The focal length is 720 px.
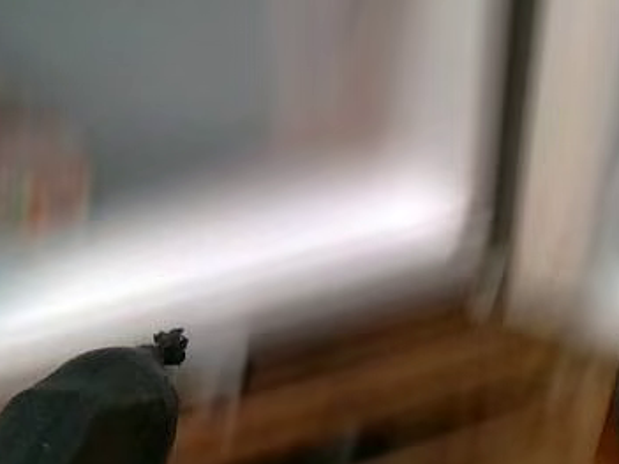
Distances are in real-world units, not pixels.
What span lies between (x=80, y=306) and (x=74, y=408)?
345 millimetres

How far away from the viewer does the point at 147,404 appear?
83mm

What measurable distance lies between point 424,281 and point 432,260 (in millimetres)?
13

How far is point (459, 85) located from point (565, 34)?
0.303ft

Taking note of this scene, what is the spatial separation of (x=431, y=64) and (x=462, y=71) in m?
0.039

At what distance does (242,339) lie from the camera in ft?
1.277

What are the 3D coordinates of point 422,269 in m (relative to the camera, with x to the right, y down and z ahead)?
(0.064, 0.021, 0.407)

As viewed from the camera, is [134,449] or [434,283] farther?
[434,283]

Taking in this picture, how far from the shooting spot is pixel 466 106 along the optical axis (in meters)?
0.399

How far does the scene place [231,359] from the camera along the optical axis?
39.7 centimetres

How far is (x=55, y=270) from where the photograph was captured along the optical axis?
426 millimetres

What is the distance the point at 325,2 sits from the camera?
48.7 centimetres

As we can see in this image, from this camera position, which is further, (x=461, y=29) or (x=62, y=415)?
(x=461, y=29)

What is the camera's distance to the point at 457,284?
0.415 meters

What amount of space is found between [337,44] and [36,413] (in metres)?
0.457

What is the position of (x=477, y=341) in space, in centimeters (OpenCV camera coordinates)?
(10.9, 7.1, 45.8)

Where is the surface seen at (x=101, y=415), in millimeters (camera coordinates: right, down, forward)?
(-21, 19, 72)

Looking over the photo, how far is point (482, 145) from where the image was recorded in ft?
1.306

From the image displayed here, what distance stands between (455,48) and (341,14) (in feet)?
0.396

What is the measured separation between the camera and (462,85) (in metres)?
0.397
